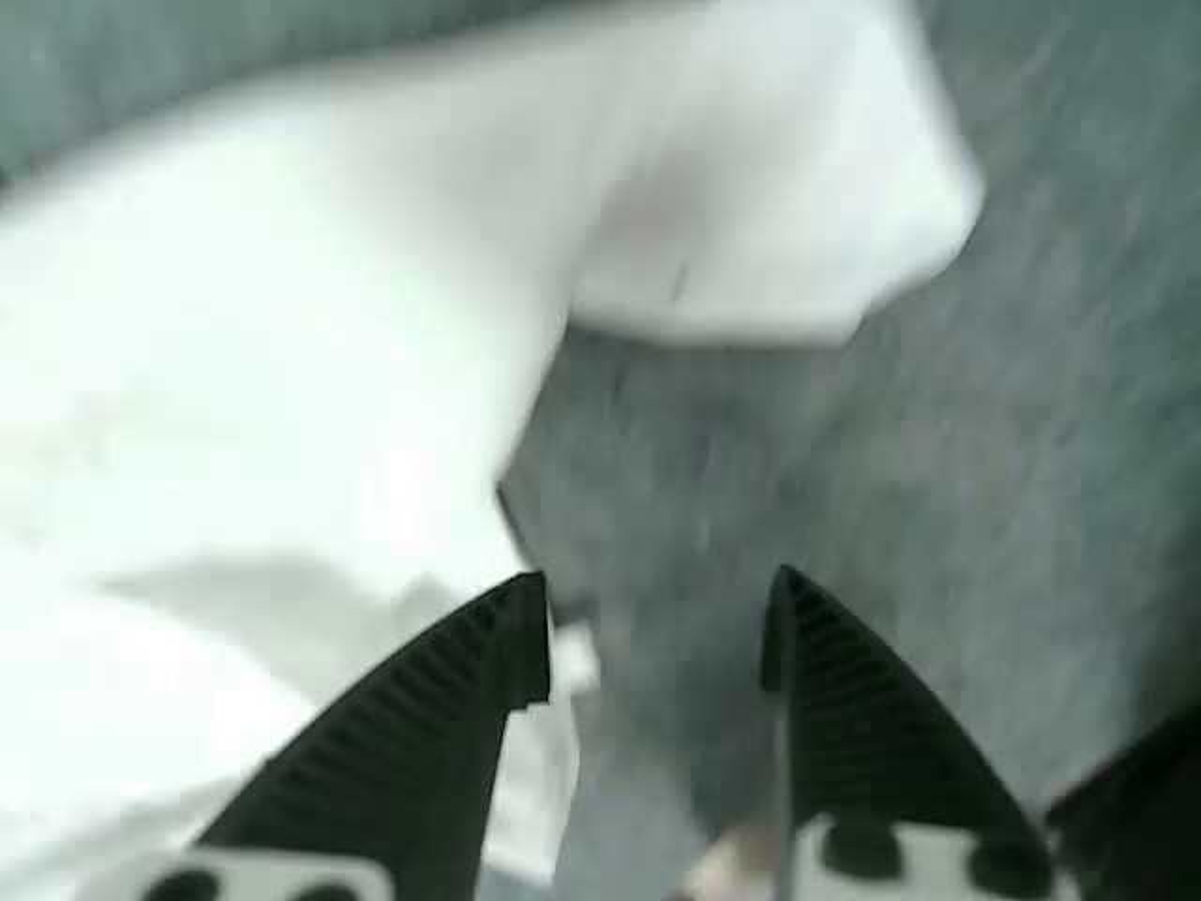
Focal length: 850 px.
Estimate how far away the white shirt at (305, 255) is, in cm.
22.4
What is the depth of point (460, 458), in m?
0.235
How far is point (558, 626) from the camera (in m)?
0.246
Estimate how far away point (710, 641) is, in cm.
24.4
